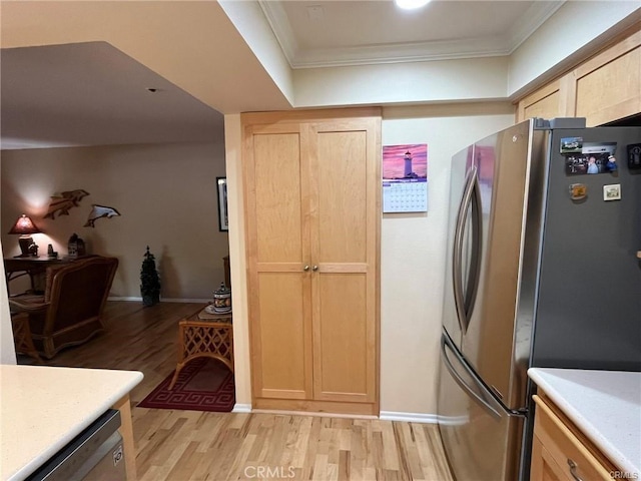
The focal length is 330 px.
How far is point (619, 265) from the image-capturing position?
1180mm

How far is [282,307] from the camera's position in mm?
2330

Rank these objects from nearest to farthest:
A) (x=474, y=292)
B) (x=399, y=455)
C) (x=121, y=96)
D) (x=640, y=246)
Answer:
(x=640, y=246) → (x=474, y=292) → (x=399, y=455) → (x=121, y=96)

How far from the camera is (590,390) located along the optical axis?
106 centimetres

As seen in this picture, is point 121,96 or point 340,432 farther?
point 121,96

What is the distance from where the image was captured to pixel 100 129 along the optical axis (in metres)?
4.04

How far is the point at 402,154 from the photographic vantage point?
2.15 meters

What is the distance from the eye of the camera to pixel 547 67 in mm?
1536

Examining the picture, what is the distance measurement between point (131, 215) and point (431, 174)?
4.87 meters

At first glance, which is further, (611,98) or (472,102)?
(472,102)

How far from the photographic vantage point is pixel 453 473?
1827 millimetres

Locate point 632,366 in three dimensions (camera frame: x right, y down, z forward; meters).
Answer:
(1.14, 0.46, 1.22)

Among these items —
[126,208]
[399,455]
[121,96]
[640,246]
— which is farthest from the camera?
[126,208]

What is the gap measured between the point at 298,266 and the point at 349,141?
89 cm

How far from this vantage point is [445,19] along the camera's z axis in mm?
1658

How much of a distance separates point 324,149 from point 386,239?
0.72 meters

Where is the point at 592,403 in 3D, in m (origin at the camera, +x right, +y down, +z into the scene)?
(0.80, 0.48, 0.98)

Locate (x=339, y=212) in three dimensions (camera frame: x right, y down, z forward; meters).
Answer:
(0.12, -0.18, 2.21)

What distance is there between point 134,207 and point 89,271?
197 cm

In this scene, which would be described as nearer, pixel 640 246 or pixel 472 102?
pixel 640 246

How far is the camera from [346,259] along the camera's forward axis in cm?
223

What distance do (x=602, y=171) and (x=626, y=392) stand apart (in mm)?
721

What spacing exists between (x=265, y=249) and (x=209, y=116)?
79.4 inches
